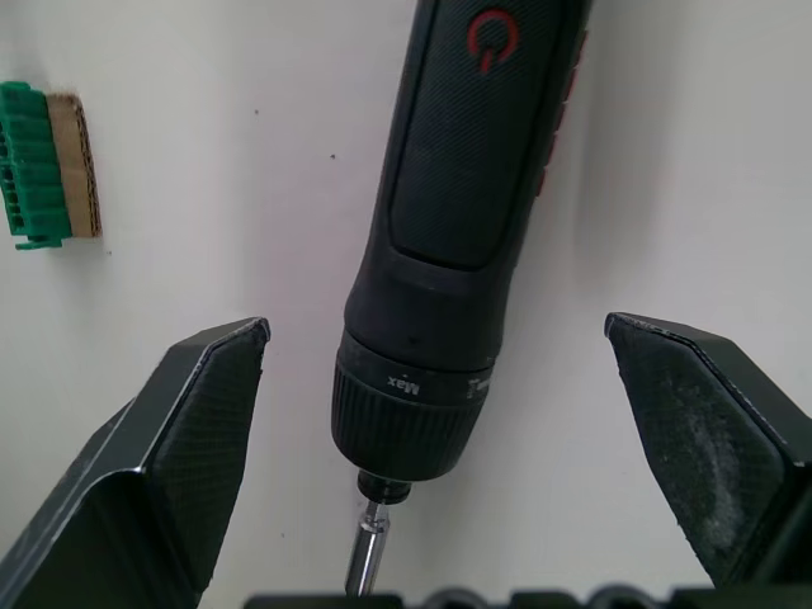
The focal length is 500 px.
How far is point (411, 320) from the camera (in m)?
0.107
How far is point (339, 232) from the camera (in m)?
0.133
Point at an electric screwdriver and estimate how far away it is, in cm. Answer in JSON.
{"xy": [489, 72], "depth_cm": 9.0}
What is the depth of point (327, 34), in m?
0.119
